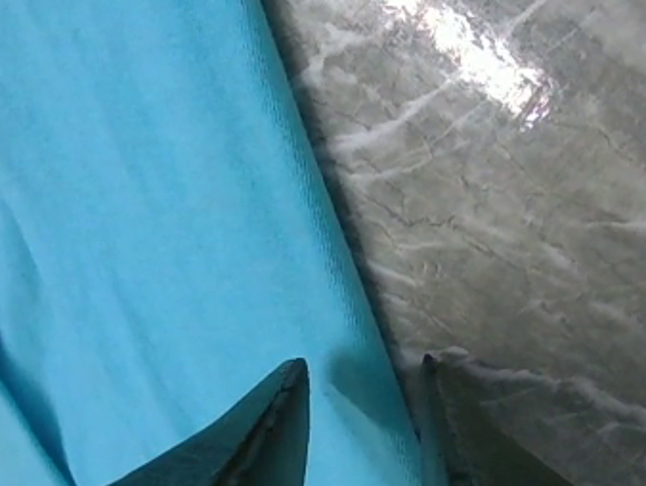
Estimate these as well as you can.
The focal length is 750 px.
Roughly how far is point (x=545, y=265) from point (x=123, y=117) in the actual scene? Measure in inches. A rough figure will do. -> around 4 inches
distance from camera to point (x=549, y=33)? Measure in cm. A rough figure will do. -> around 11 centimetres
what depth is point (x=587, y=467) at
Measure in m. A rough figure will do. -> around 0.13 metres
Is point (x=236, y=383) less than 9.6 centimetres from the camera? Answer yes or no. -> no
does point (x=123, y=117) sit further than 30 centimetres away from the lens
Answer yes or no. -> no
